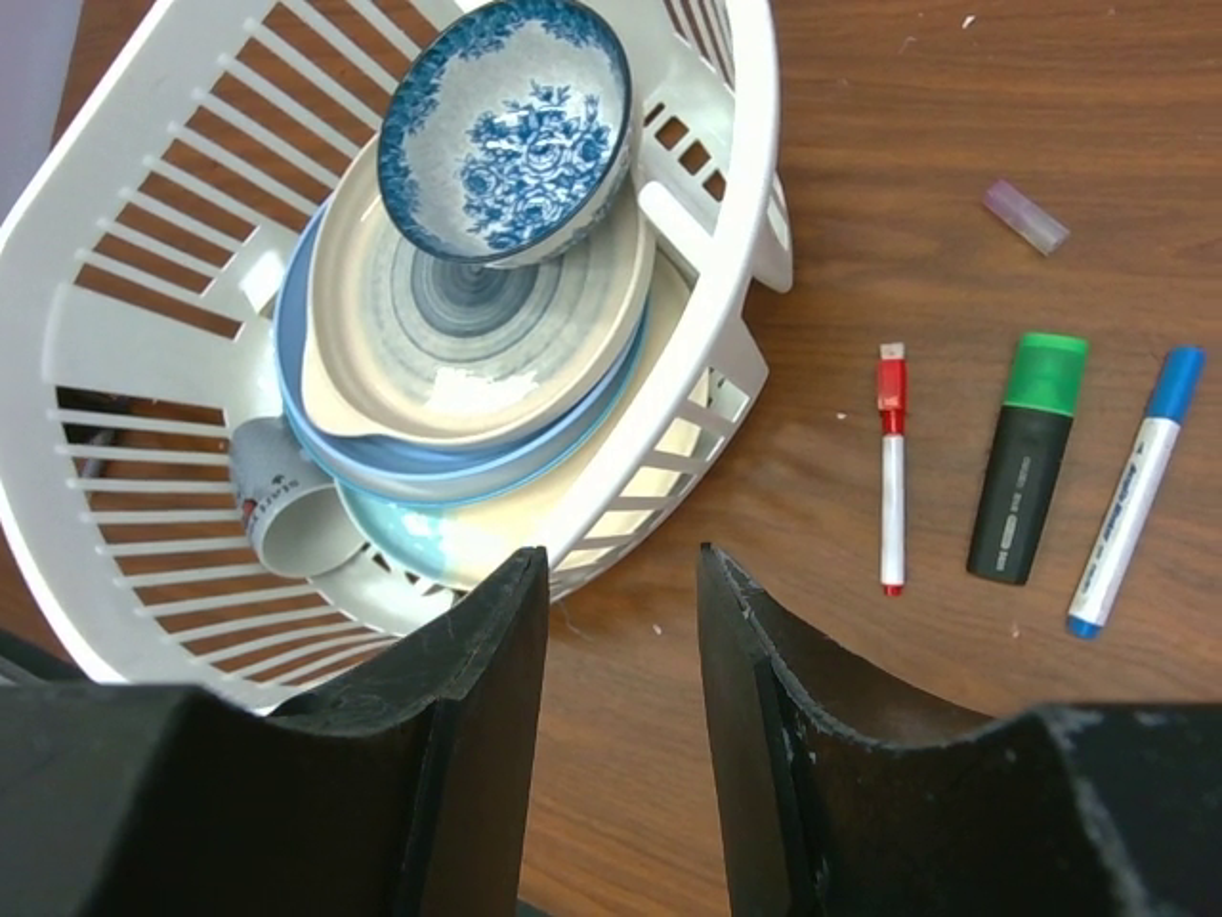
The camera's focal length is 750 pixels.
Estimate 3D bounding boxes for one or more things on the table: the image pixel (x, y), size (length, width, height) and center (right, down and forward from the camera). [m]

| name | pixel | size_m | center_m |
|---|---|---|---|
| green black highlighter | [1033, 426] | [0.104, 0.027, 0.017] | [0.175, 0.000, 0.312] |
| red marker | [892, 371] | [0.111, 0.012, 0.016] | [0.127, 0.005, 0.335] |

